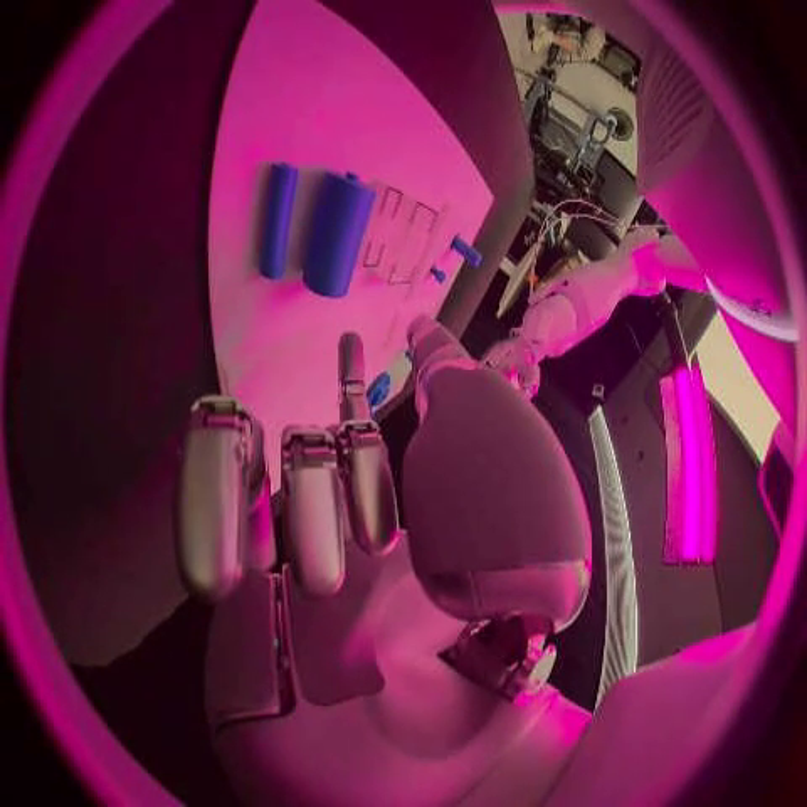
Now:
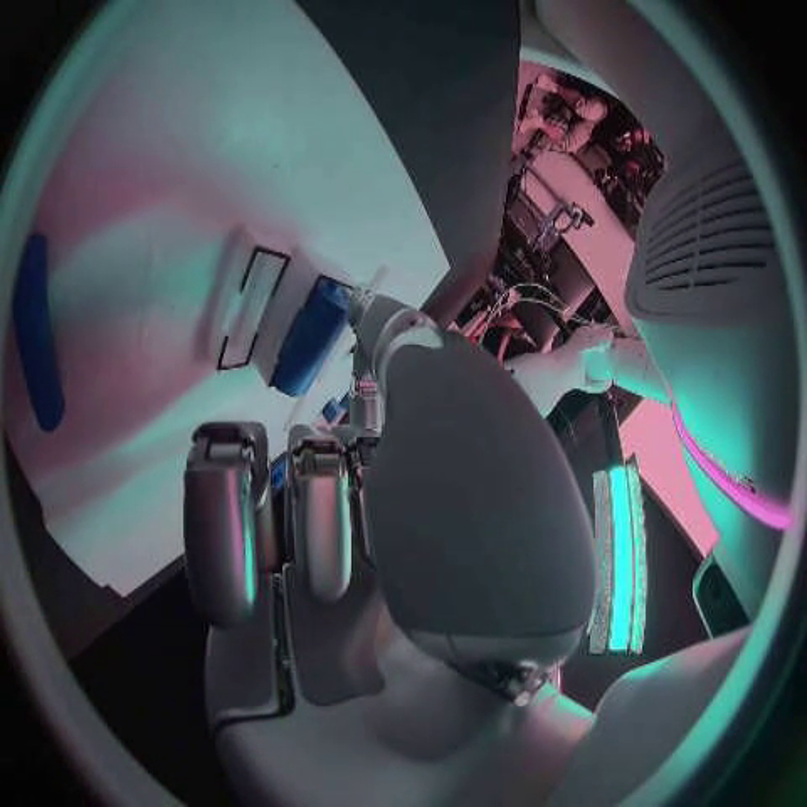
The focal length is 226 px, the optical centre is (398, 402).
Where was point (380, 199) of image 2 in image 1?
[436, 156]
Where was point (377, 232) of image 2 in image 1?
[437, 179]
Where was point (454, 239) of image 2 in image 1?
[493, 173]
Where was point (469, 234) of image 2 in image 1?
[504, 166]
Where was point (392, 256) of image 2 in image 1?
[449, 195]
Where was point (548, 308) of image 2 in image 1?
[597, 221]
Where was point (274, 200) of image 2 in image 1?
[382, 169]
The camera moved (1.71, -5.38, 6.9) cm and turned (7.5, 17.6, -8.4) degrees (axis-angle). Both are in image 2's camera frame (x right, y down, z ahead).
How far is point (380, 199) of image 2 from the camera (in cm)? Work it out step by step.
Match in image 1: (436, 156)
Lens distortion: too large to triangulate
Depth ≈ 11.9 cm
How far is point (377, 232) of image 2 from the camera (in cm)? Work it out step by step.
Match in image 1: (437, 179)
Lens distortion: too large to triangulate
Depth ≈ 13.9 cm
